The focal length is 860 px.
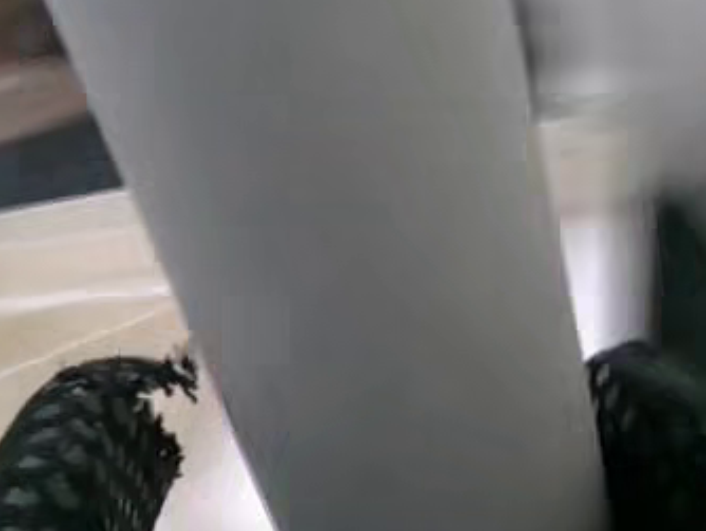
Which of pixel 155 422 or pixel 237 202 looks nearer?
pixel 237 202

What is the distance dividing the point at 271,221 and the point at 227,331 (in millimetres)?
11

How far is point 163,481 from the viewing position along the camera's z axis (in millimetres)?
89

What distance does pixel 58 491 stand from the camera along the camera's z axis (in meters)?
0.069

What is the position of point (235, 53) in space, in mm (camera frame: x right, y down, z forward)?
(-8, -14, 58)

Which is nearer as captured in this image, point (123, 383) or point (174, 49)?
point (174, 49)

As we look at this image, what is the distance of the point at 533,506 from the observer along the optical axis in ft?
0.233

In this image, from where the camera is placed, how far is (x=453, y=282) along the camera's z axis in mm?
65

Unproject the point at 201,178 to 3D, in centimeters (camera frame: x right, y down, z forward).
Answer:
(-1.1, -0.6, 6.3)

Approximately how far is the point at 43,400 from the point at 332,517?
0.106 feet

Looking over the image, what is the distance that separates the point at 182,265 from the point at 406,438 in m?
0.023

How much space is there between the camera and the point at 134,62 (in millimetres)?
61

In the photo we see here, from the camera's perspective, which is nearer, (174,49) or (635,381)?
(174,49)

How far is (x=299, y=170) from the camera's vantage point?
0.199ft

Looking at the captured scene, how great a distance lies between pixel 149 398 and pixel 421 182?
0.042 m

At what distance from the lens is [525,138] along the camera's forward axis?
68 millimetres

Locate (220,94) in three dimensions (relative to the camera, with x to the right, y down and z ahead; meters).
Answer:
(-0.009, -0.012, 0.060)

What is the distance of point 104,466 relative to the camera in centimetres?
7.6

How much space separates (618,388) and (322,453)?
0.102 ft

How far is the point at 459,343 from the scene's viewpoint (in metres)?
0.066
